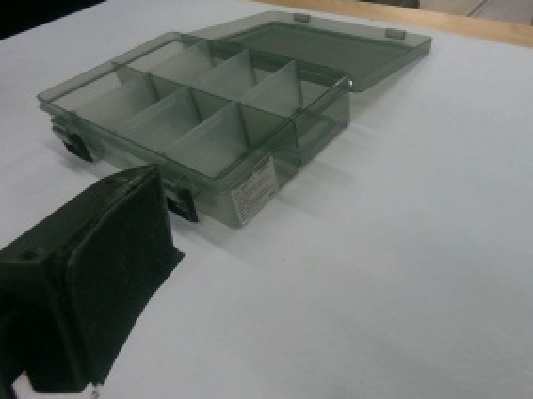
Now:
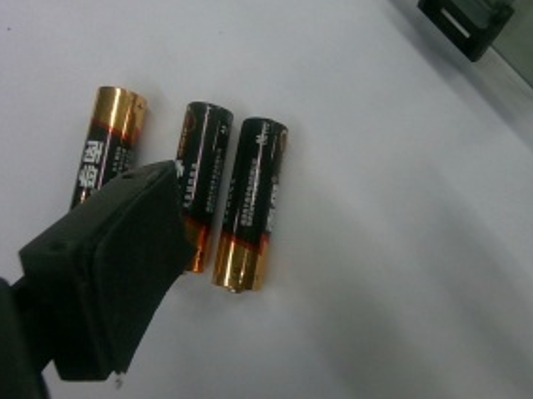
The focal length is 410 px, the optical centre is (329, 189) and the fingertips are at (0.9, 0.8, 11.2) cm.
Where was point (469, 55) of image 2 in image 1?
[189, 219]
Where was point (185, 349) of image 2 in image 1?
out of view
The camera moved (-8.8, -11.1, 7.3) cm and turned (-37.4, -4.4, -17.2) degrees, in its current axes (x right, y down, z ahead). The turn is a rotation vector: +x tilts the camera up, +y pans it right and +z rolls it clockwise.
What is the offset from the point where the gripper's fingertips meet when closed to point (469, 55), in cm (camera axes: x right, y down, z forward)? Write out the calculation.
Same point in image 1: (189, 219)
Lens distortion: small
Corrected for the turn = (189, 219) rotated by (37.4, 4.4, 17.2) degrees = (240, -124)
Parallax in x = 240 - 469 = -229 px
Pixels from centre = 240 - 329 = -89 px
Depth = (focal length * move right - pixels from centre * move ahead) / parallax = (410 * (-8.8) - (-89) * 7.3) / (-229) = (-3608 - (-649.7)) / (-229) = -2958.3 / (-229) = 12.9 cm
Right of the camera = (x - centre x) * depth / focal length = (469 - 329) * 12.9 / 410 = 4.4 cm
Down from the camera = (y - centre y) * depth / focal length = (55 - 189) * 12.9 / 410 = -4.2 cm
Offset = (right, down, depth) - fingertips = (4.4, -4.2, 12.9) - (0.9, 0.8, 11.2) = (3.5, -5.0, 1.7) cm
Would closing now pinch that exact spot? no
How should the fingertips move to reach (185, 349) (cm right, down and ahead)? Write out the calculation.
Same point in image 1: out of view, so can't triangulate
Estimated depth ~ 12.0 cm
Right of the camera = (x - centre x) * depth / focal length = (185 - 329) * 12.0 / 410 = -4.2 cm
Down from the camera = (y - centre y) * depth / focal length = (349 - 189) * 12.0 / 410 = 4.7 cm
Offset = (right, down, depth) - fingertips = (-4.2, 4.7, 12.0) - (0.9, 0.8, 11.2) = (-5.1, 3.9, 0.8) cm
Would closing now pinch that exact spot? no
